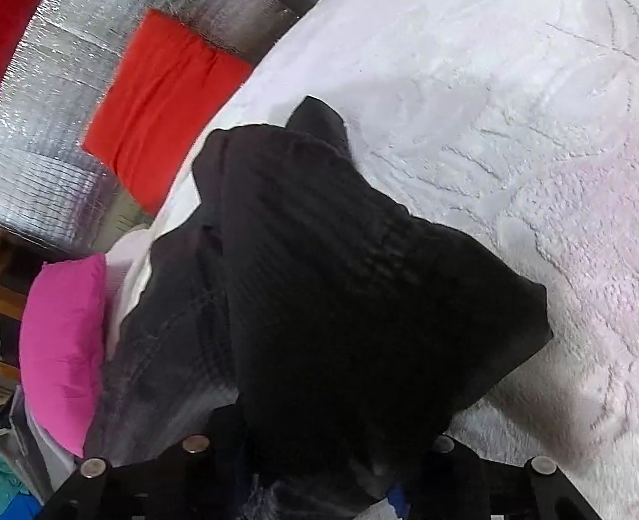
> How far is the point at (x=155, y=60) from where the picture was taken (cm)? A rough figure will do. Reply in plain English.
The z-distance from the camera to the point at (x=155, y=60) is 63 centimeters.
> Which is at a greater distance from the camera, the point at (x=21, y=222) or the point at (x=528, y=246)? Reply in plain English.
Between the point at (x=21, y=222) and the point at (x=528, y=246), the one lying at greater depth is the point at (x=21, y=222).
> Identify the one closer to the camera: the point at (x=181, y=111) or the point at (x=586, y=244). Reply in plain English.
Checking the point at (x=181, y=111) against the point at (x=586, y=244), the one with less depth is the point at (x=586, y=244).
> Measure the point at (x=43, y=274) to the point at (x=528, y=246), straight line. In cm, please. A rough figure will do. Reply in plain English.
A string stretched from the point at (x=43, y=274) to the point at (x=528, y=246) would measure 81 centimeters.
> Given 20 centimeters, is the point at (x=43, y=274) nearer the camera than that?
Nope
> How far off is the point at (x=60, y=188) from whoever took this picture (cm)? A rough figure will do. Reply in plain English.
Seen from the camera, the point at (x=60, y=188) lies at a depth of 81 centimeters.
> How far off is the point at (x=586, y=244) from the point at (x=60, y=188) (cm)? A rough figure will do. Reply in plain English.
The 3D distance between the point at (x=60, y=188) and the point at (x=586, y=244) comes to 113 centimeters.
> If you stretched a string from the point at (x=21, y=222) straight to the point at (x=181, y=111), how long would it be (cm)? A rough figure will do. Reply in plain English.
The distance of the point at (x=21, y=222) from the point at (x=181, y=111) is about 69 centimeters.
